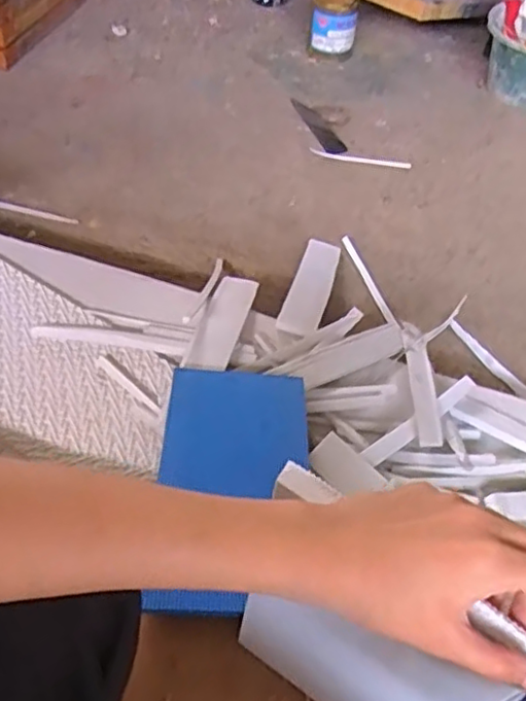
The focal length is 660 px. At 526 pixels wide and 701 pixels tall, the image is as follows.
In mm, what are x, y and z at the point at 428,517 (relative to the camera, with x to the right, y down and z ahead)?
(78, 78, 313)

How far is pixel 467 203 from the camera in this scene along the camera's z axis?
1205 millimetres

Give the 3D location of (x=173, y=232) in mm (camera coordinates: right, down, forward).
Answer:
(-150, -199, 1095)

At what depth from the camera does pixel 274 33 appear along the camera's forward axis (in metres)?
1.598

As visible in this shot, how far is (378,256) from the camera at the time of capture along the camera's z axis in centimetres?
109.6

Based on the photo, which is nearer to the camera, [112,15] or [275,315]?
[275,315]

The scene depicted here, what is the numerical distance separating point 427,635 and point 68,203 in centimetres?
98.2

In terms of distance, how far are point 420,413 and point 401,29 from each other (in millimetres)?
1241

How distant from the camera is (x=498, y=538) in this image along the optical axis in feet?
0.989

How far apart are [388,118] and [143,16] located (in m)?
0.688

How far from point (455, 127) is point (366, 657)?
111.2cm

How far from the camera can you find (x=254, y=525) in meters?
0.305

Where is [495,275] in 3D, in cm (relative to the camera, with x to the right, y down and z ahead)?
(39.0, -12.6, 108.9)

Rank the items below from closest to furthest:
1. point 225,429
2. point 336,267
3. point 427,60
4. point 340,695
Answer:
point 340,695 < point 225,429 < point 336,267 < point 427,60

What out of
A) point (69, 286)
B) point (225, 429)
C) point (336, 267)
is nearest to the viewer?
point (225, 429)

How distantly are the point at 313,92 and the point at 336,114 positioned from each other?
115mm

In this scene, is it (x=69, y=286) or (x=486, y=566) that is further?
(x=69, y=286)

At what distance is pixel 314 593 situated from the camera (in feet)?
0.968

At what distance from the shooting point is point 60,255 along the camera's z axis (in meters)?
0.931

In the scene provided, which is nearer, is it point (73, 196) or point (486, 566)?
point (486, 566)

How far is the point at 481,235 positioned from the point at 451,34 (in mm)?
761

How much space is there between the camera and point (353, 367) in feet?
2.718

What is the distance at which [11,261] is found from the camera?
908 mm
